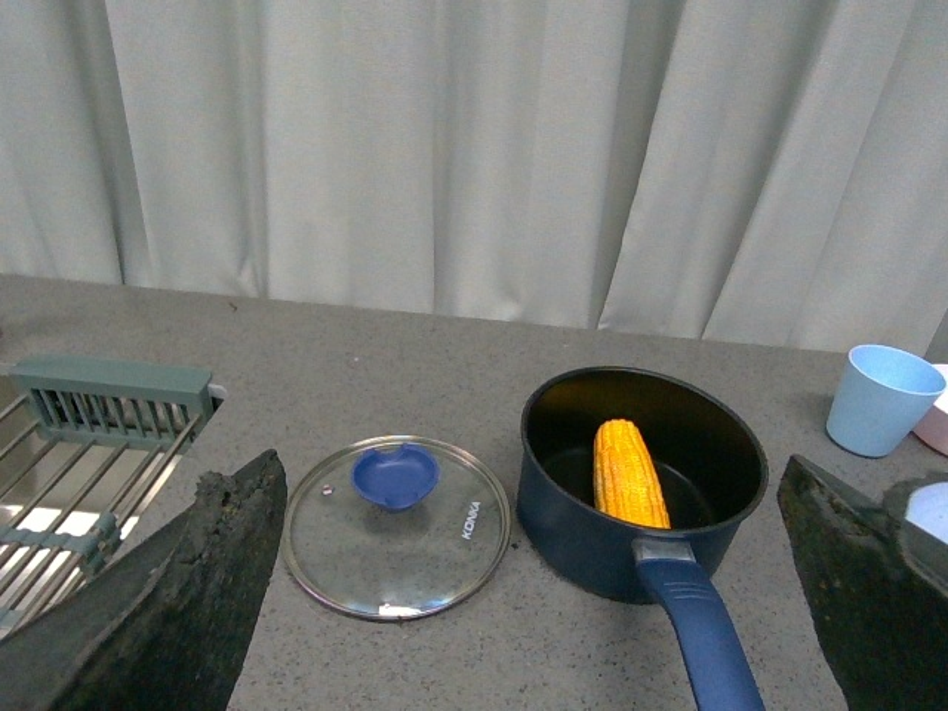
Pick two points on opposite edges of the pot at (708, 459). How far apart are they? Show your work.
Actual size ≈ 13.7 cm
Edge pixels: (528, 536), (730, 540)
Apparent size = √((730 − 528)² + (540 − 536)²) = 202 px
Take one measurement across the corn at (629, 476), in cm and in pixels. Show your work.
Actual size ≈ 4.6 cm
Edge pixels: (595, 486), (655, 470)
Apparent size = √((655 − 595)² + (486 − 470)²) = 62 px
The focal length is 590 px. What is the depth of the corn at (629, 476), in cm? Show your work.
Depth = focal length × actual size ÷ apparent size = 590 × 4.6 ÷ 62 = 43.8 cm
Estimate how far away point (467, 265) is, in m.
0.699
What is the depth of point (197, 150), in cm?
63.3
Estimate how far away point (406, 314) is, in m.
0.721
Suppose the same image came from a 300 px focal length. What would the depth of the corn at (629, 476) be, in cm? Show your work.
Depth = focal length × actual size ÷ apparent size = 300 × 4.6 ÷ 62 = 22.3 cm
